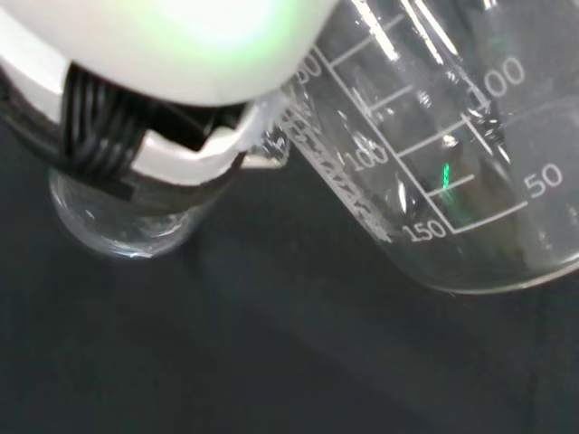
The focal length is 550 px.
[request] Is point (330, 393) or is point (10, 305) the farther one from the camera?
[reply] point (330, 393)
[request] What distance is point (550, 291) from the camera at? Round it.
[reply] 33 cm
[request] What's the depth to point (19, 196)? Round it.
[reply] 23 cm
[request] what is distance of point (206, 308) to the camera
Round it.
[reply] 25 cm
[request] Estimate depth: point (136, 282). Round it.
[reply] 24 cm
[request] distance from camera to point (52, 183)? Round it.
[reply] 24 cm
